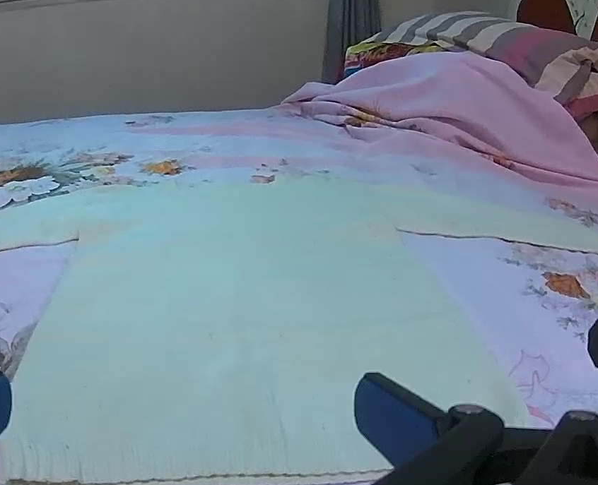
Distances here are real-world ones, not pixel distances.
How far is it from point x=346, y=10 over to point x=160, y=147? It's about 1.242 metres.
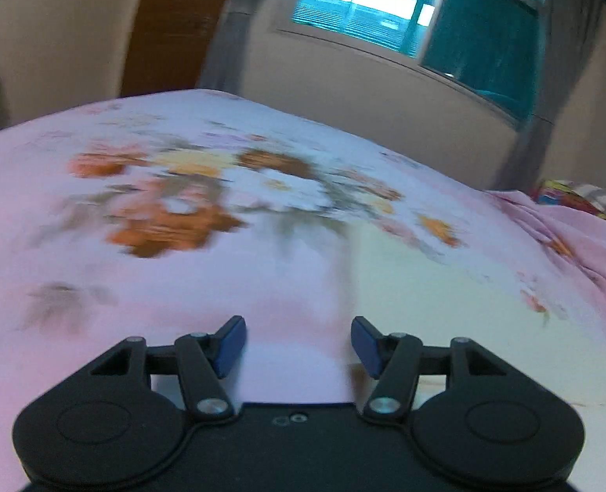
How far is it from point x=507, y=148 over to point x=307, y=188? It's about 1.583 metres.
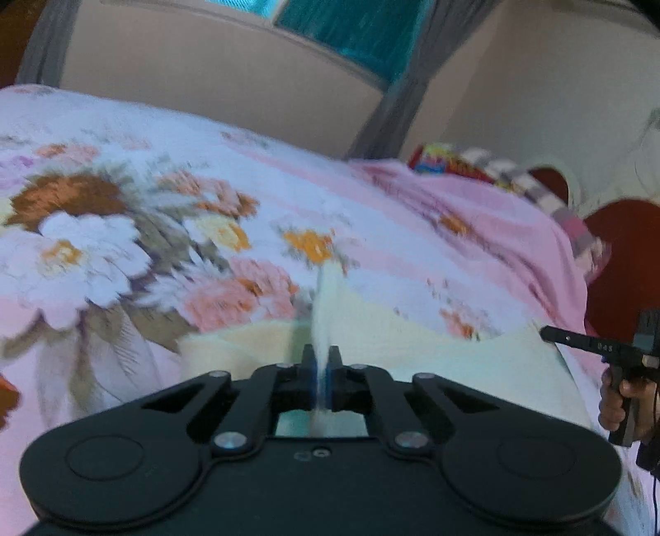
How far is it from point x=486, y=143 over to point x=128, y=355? It's about 1.743 metres.
